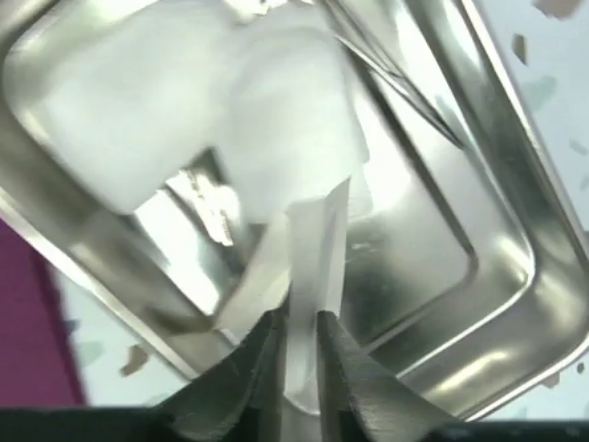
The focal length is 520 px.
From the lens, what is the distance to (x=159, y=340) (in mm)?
191

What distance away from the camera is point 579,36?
215mm

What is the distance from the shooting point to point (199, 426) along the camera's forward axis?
2.70 inches

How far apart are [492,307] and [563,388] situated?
0.08 m

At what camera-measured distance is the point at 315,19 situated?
18.7 centimetres

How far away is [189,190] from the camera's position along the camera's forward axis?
0.710 feet

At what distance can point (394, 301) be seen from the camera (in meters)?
0.25

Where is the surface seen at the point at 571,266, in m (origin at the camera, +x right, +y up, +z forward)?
(0.120, -0.020, 0.223)

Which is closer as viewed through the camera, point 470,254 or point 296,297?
point 296,297

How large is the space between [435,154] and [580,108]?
6.7cm

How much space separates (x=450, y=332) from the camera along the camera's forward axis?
0.26 metres

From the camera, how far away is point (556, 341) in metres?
0.23

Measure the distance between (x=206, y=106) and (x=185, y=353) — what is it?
0.09m

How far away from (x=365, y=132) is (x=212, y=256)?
0.08 metres

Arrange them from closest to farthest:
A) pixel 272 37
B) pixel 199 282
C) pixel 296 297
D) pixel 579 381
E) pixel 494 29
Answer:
pixel 296 297 → pixel 272 37 → pixel 494 29 → pixel 199 282 → pixel 579 381

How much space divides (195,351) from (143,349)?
46mm

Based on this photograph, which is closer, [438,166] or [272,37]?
[272,37]

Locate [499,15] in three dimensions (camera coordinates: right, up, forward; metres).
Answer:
(0.080, 0.080, 0.208)

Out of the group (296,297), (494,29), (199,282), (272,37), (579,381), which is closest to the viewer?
(296,297)

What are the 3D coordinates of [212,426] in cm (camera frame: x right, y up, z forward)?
(-1.1, -2.8, 7.0)

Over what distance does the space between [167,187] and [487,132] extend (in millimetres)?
132

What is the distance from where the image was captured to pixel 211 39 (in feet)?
0.56

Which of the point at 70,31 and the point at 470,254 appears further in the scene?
the point at 470,254
